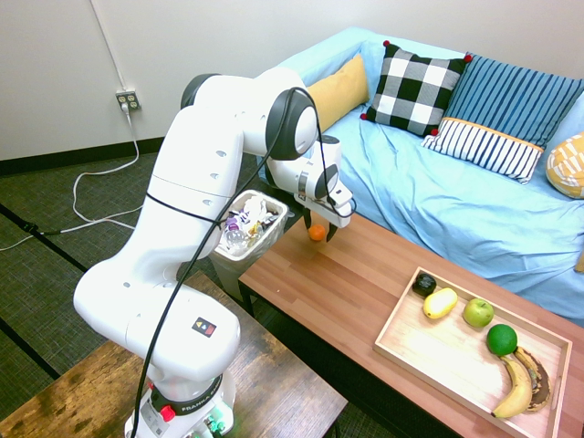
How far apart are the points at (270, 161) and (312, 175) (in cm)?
11.4
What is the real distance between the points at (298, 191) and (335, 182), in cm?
10.0
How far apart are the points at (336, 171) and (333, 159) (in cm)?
3.6
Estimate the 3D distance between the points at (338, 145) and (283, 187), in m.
0.184
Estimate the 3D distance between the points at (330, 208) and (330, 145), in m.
0.202
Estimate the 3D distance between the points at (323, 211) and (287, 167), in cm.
22.1
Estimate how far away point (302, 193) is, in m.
0.937
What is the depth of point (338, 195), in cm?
101.4
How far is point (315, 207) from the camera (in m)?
1.106
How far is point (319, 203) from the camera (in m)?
1.083
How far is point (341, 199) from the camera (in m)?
1.010
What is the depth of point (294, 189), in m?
0.934
